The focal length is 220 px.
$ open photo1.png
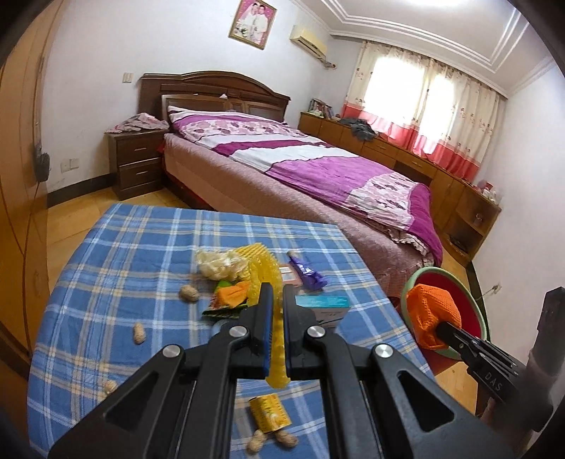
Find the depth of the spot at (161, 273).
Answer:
28.9 centimeters
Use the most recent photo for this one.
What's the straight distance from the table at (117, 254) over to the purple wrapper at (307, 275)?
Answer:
32.4 centimeters
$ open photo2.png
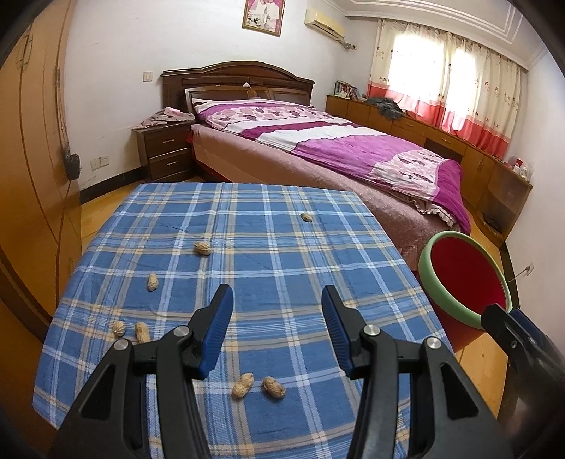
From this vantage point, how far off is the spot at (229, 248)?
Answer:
32.8 centimeters
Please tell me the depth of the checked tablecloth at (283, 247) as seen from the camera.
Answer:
34.3 centimeters
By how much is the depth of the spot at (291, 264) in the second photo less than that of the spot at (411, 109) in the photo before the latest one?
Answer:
212.8 centimeters
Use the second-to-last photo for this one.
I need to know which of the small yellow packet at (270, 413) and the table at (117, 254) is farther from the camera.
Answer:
the table
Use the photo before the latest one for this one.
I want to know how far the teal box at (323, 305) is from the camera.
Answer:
25.7 centimeters
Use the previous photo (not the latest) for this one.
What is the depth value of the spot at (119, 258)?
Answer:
28.2 centimeters
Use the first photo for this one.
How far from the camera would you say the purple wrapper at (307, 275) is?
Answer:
34.3 centimeters
